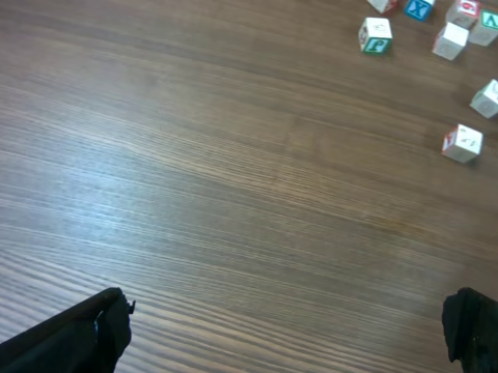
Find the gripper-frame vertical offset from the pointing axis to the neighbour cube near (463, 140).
Move the gripper 4.9 centimeters down.
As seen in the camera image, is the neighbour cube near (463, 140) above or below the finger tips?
In the camera image, the neighbour cube near (463, 140) is above the finger tips.
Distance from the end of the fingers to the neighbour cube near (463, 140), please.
I'd put it at 36.2 centimeters.
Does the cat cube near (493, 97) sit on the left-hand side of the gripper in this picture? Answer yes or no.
No.
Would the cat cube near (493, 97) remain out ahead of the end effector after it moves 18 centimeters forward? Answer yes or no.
Yes.
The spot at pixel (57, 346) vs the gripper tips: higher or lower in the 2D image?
In the 2D image, the spot at pixel (57, 346) appears lower than the gripper tips.
